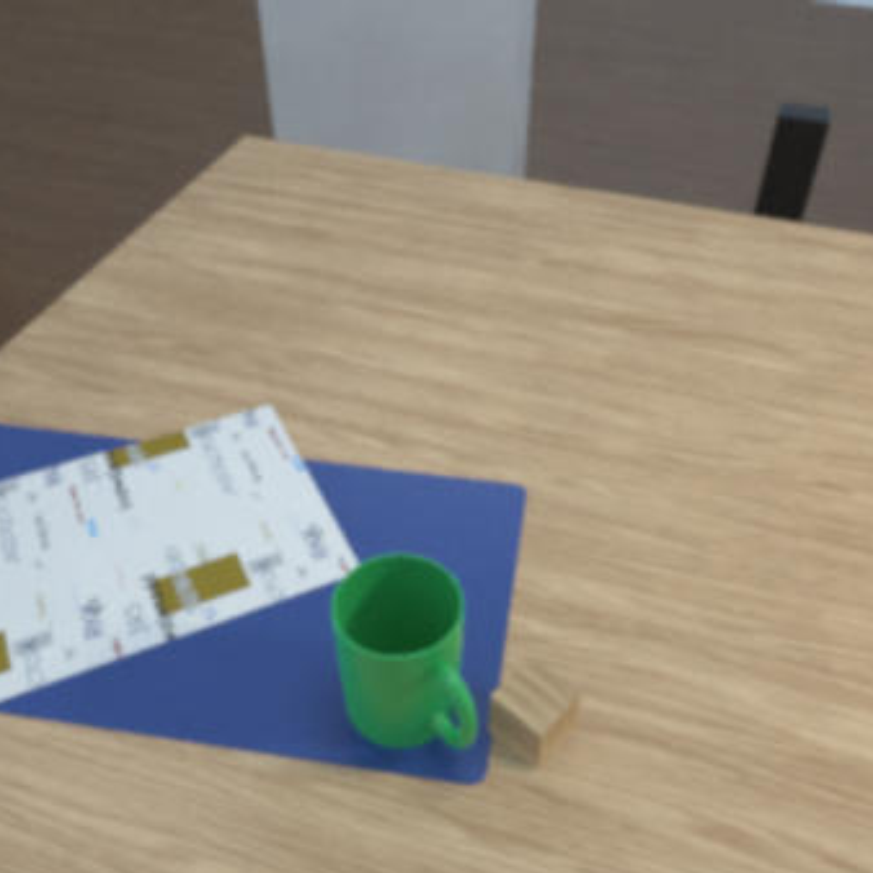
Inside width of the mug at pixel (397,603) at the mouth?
About 0.073 metres

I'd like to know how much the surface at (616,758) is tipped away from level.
About 0 deg

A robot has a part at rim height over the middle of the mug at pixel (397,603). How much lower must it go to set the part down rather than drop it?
About 0.094 metres

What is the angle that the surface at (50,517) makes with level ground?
About 0 deg

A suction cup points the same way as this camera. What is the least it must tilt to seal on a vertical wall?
About 42 deg

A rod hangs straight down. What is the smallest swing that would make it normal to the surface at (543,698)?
About 0 deg

